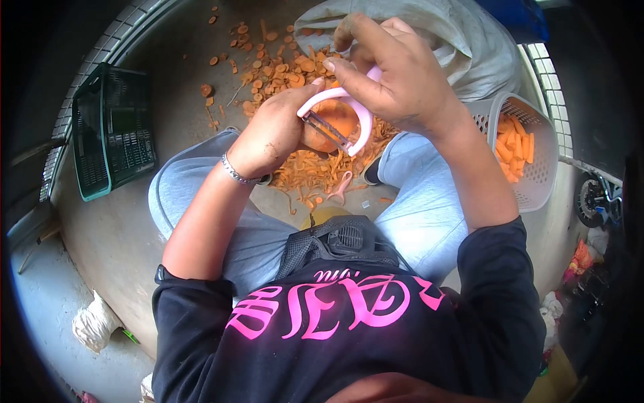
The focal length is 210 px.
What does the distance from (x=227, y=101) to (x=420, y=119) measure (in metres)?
0.714

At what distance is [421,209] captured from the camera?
0.343 meters

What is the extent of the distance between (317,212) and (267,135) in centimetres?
63.4

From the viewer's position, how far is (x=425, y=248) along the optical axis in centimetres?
33.0

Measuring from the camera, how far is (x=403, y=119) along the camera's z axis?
14.3 centimetres

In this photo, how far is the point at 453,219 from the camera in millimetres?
300

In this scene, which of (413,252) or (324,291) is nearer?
(324,291)

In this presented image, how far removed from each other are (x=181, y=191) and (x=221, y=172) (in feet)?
0.510

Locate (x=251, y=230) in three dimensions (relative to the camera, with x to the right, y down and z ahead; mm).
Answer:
(-121, 48, 333)

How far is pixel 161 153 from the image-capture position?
0.647m

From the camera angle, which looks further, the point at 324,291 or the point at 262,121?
the point at 324,291

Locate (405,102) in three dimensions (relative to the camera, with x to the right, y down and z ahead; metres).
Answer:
(0.058, -0.071, 0.126)

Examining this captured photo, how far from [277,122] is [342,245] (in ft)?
0.698

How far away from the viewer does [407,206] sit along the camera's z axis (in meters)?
0.372

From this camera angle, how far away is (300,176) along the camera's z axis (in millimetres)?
718

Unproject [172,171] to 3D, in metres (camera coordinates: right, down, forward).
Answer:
(-0.245, -0.049, 0.267)

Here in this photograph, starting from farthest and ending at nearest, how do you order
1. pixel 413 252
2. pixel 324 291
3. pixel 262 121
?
pixel 413 252
pixel 324 291
pixel 262 121

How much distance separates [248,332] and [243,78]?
29.42 inches

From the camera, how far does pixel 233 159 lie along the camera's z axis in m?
0.168

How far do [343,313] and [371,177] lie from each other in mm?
583

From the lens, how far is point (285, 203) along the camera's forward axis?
0.769 meters

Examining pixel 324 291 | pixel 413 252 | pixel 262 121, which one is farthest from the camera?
pixel 413 252
